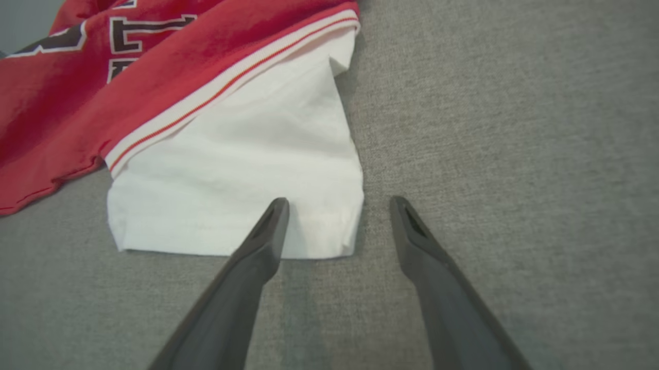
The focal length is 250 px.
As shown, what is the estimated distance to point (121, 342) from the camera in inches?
4.72

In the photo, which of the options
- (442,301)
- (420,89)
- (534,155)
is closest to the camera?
(442,301)

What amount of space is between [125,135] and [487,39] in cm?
19.8

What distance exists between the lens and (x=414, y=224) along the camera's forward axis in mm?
87

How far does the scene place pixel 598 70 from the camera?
9.0cm

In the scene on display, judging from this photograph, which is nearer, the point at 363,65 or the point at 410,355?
the point at 410,355

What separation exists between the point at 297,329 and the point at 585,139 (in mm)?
123

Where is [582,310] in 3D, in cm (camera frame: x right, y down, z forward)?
(7.5, 3.8, 7.1)

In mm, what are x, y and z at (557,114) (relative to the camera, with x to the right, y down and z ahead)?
(83, -25, 89)

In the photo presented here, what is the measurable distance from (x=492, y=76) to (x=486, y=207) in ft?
0.183

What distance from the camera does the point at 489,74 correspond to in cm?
10.3

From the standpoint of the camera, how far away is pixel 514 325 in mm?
76

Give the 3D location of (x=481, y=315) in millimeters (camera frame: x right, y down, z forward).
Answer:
(36, 31, 59)

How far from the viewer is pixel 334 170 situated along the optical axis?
0.359 ft

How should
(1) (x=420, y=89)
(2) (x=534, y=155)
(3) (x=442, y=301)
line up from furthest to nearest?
1. (1) (x=420, y=89)
2. (2) (x=534, y=155)
3. (3) (x=442, y=301)

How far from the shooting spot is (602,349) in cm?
6.7

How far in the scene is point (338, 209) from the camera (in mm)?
103

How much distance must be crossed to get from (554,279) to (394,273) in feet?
0.159

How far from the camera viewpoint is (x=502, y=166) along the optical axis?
89mm

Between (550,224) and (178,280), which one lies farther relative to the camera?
(178,280)

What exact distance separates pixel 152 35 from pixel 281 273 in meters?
0.200

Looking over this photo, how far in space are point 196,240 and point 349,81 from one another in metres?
0.106

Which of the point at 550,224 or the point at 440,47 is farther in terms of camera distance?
the point at 440,47
